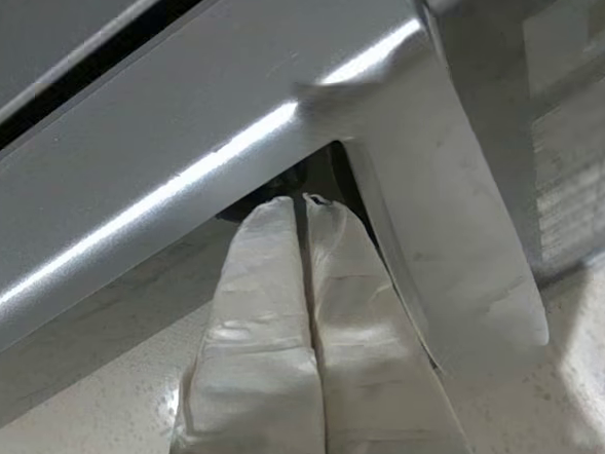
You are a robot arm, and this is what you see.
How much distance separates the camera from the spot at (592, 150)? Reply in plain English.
In this image, the depth of the spot at (592, 150) is roughly 194 mm.
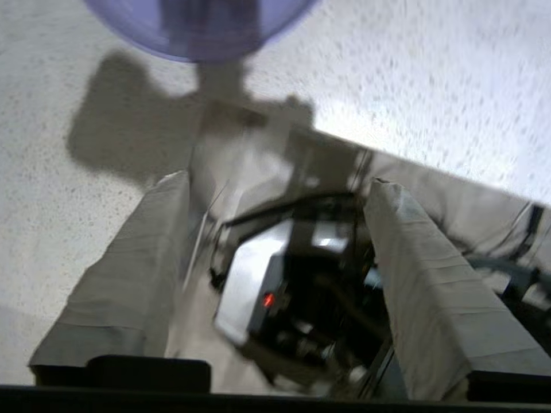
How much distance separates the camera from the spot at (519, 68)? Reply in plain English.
In this image, the depth of the spot at (519, 68) is roughly 281 mm.
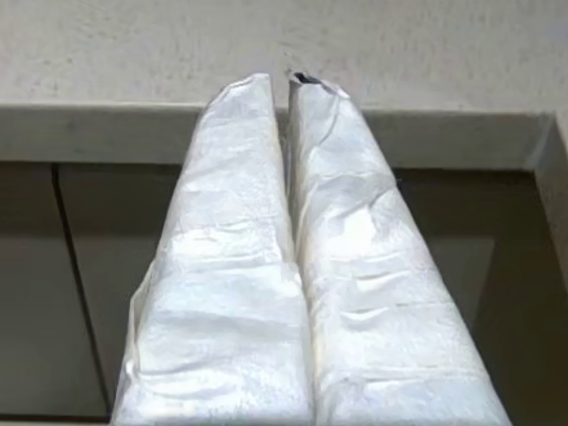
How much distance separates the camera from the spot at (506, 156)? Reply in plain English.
In this image, the depth of the spot at (506, 156) is roughly 374 mm.
